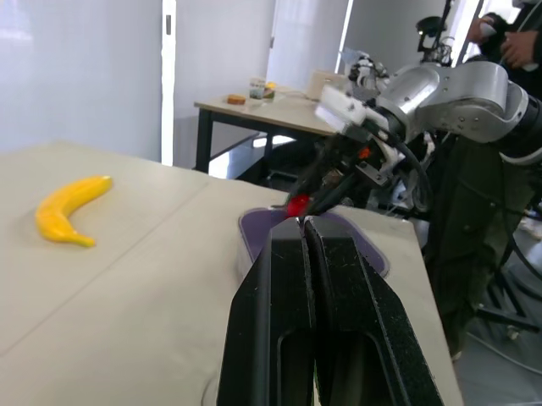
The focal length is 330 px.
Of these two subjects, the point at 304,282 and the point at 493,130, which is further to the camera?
the point at 493,130

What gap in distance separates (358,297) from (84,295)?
14.11 inches

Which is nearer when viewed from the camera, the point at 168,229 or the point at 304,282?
the point at 304,282

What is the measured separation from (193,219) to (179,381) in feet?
0.89

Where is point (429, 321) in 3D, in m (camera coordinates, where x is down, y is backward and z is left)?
(0.139, -0.383, -0.181)

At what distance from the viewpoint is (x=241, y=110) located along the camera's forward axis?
4.120ft

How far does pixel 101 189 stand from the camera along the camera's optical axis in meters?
0.53

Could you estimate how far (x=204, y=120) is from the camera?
124.5cm

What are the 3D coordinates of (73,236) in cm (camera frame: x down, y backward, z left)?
(4.2, -40.6, 24.5)

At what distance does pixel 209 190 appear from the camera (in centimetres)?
60.9

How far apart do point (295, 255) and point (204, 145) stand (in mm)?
1241

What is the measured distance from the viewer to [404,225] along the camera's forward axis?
60.4 centimetres

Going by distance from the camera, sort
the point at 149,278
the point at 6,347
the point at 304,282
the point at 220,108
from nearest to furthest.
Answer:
the point at 304,282
the point at 6,347
the point at 149,278
the point at 220,108

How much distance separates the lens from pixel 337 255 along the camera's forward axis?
2.77 inches

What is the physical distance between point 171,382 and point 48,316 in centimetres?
14.2

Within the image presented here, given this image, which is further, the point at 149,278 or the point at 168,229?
the point at 168,229

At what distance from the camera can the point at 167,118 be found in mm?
1212

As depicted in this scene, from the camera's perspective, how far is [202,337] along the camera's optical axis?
1.032 ft

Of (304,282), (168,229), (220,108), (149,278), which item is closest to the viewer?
(304,282)

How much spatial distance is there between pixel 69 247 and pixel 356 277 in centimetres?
43.2

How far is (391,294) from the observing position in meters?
0.06

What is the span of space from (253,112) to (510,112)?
101.7 centimetres

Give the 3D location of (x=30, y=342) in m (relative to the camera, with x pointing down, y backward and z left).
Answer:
(0.121, -0.285, 0.209)
